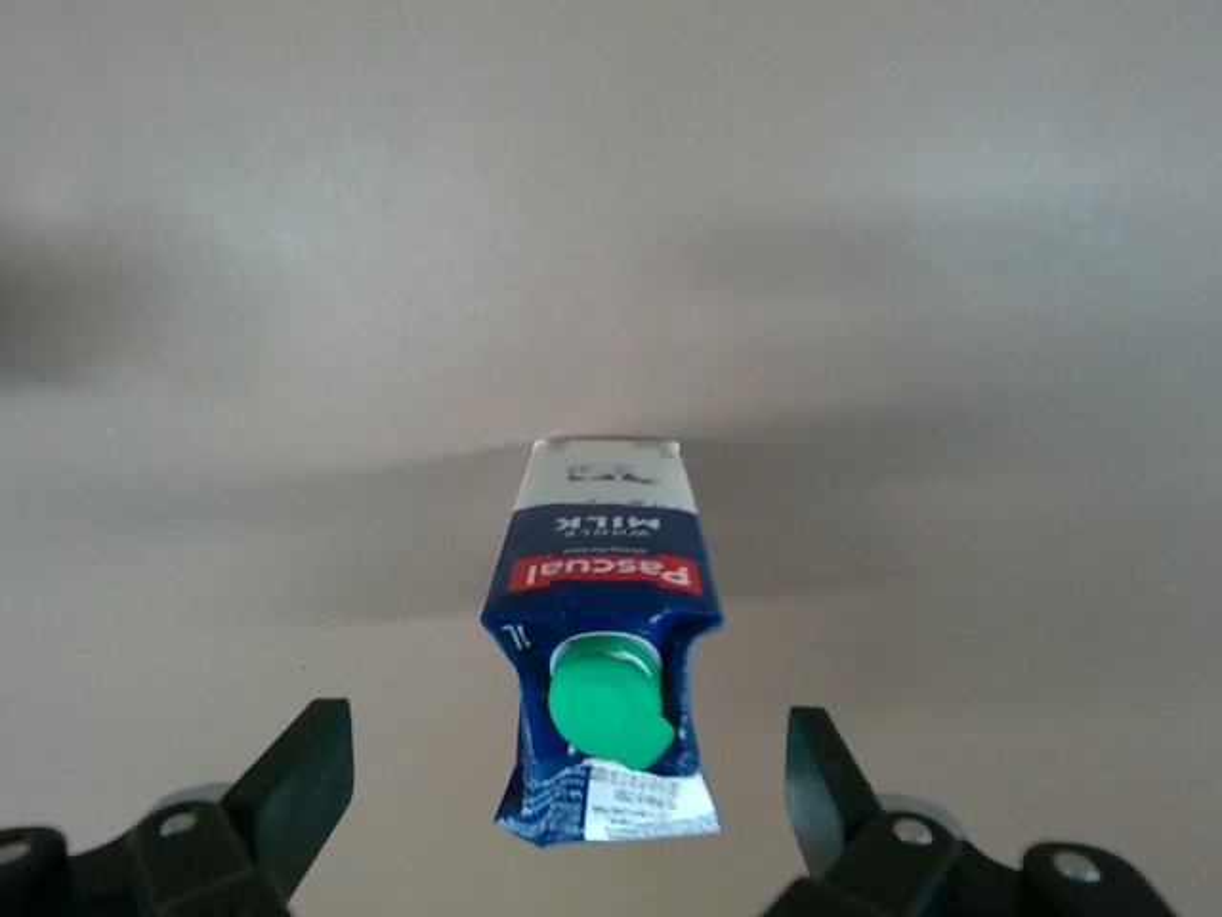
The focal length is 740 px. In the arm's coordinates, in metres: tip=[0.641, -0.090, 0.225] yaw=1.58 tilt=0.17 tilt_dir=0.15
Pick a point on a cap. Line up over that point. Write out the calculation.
Cap: pixel (604, 698)
Going straight down, the gripper lands at: (574, 679)
Error right in the image: about 0.008 m
Error up in the image: about -0.005 m
Image right, in the arm's axes = (cos(yaw), sin(yaw)) = (cos(1.58), sin(1.58)) = (-0.009, 1.000)
Image up, in the arm's axes = (-sin(yaw), cos(yaw)) = (-1.000, -0.009)
Move = error right * image right + error up * image up = 0.008 * (-0.009, 1.000) + (-0.005) * (-1.000, -0.009) = (0.005, 0.008) m
Goal = tip + move = (0.641, -0.090) + (0.005, 0.008) = (0.646, -0.082) m
Distance to move = sqrt(0.005^2 + 0.008^2) = 0.009 m
Lined up before the move (within 0.02 m)? 0.009 < 0.02, so yes
